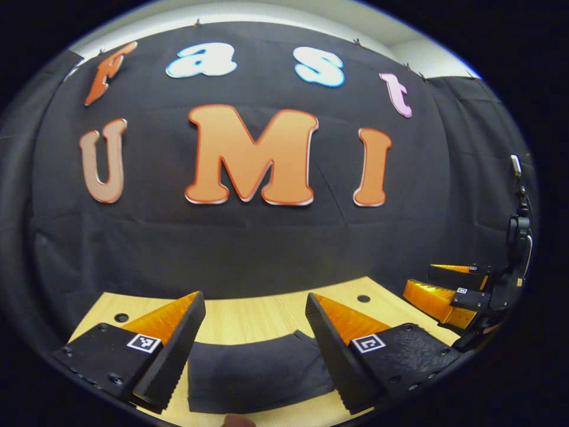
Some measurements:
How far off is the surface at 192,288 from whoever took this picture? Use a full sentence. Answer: In this image, the depth of the surface at 192,288 is roughly 56.1 cm.
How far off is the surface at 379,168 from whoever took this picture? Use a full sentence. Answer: In this image, the depth of the surface at 379,168 is roughly 62.5 cm.
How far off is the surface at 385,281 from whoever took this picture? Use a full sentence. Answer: In this image, the depth of the surface at 385,281 is roughly 84.2 cm.
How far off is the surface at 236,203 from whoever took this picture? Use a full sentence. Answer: In this image, the depth of the surface at 236,203 is roughly 52.8 cm.
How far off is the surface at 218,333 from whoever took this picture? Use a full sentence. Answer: In this image, the depth of the surface at 218,333 is roughly 43.2 cm.
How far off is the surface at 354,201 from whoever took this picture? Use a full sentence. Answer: In this image, the depth of the surface at 354,201 is roughly 62.8 cm.
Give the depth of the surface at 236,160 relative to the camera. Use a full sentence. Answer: The surface at 236,160 has a depth from the camera of 48.9 cm.
